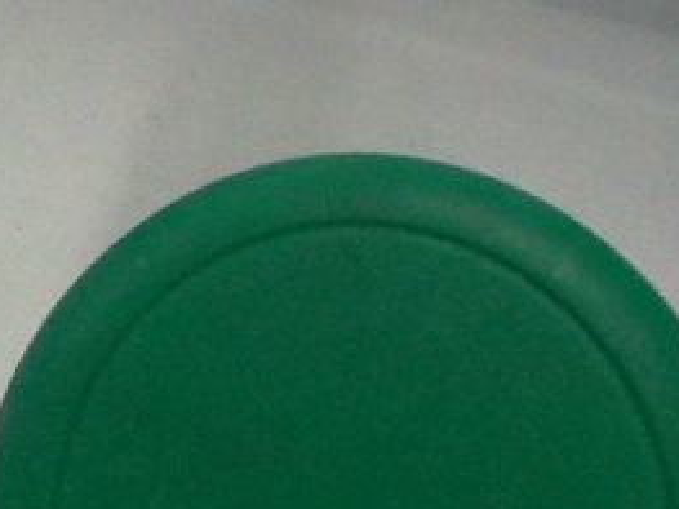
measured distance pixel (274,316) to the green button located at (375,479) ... 0.5 in
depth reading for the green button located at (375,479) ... 2.5 in
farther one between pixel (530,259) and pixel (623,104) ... pixel (623,104)
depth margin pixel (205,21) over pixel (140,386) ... 13.0 in
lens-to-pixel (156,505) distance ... 2.5 in
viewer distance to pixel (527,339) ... 2.6 in
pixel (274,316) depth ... 2.6 in
